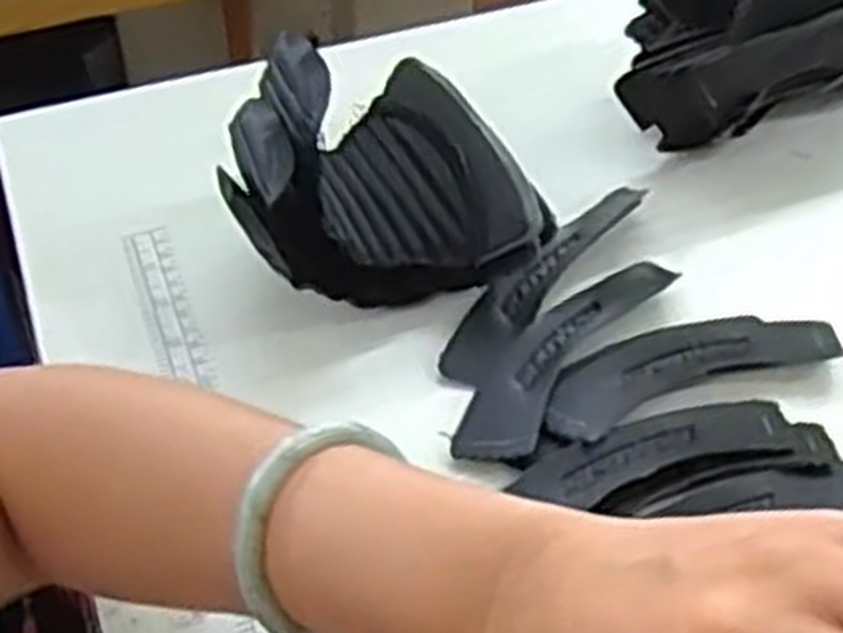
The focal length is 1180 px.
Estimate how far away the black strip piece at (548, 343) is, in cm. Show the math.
Edges: (641, 262), (477, 461)
Physical span ≈ 11.0 cm
Span in pixels = √((641 - 477)² + (461 - 262)²) = 258 px
Distance from the camera = focal length · physical span / span in pixels = 1180 · 11.0 / 258 = 50.3 cm
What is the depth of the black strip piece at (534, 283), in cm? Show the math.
Edges: (621, 187), (447, 380)
Physical span ≈ 11.7 cm
Span in pixels = √((621 - 447)² + (380 - 187)²) = 260 px
Distance from the camera = focal length · physical span / span in pixels = 1180 · 11.7 / 260 = 53.1 cm
